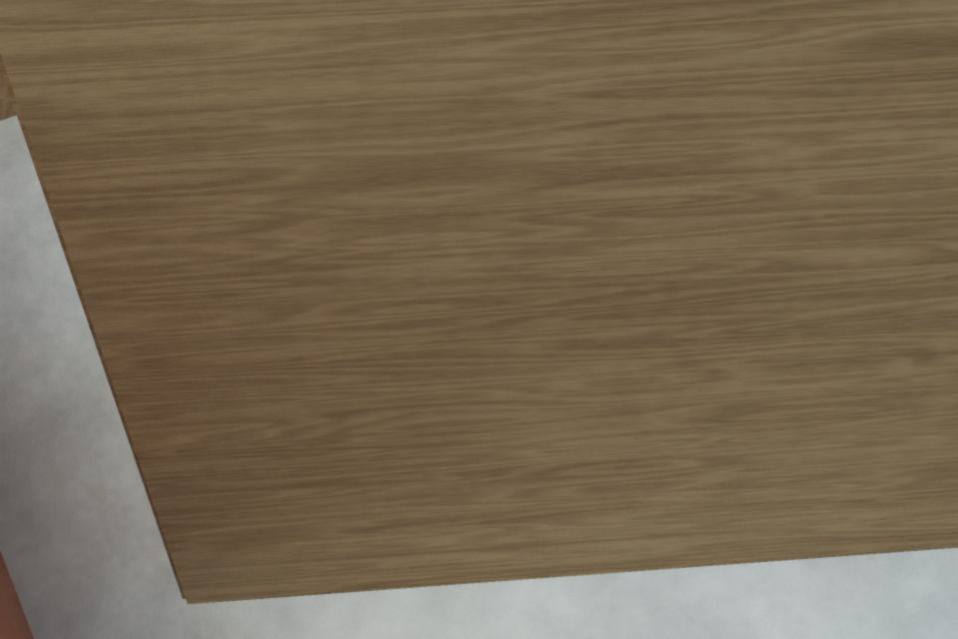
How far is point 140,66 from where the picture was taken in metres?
0.49

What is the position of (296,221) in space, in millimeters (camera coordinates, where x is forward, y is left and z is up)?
(557, 72, 39)

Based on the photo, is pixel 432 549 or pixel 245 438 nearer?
pixel 245 438

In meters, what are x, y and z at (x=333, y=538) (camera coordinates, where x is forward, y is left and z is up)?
(0.748, 0.077, -0.116)

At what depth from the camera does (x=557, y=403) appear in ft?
2.19

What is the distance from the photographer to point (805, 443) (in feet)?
2.34

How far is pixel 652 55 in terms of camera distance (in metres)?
0.51

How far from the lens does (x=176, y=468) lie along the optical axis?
685 mm

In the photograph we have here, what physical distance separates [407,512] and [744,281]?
0.23 meters

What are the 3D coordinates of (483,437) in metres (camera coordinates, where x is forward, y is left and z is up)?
(0.686, -0.002, -0.057)

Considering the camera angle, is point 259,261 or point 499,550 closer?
point 259,261

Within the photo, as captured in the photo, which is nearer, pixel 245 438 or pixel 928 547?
pixel 245 438

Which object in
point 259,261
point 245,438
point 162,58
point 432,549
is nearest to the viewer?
point 162,58

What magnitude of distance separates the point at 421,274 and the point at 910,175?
0.660ft

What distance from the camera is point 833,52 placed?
511 millimetres

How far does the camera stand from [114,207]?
1.780ft

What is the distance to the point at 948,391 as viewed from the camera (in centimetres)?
68.8

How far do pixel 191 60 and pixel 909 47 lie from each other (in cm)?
25.6

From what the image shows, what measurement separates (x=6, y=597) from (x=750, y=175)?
418mm

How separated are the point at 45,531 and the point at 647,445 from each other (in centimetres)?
35.9

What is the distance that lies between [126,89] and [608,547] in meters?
0.40

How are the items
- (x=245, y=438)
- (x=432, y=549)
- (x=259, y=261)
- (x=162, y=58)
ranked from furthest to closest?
(x=432, y=549) > (x=245, y=438) > (x=259, y=261) > (x=162, y=58)

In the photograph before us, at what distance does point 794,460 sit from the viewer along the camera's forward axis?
725 millimetres
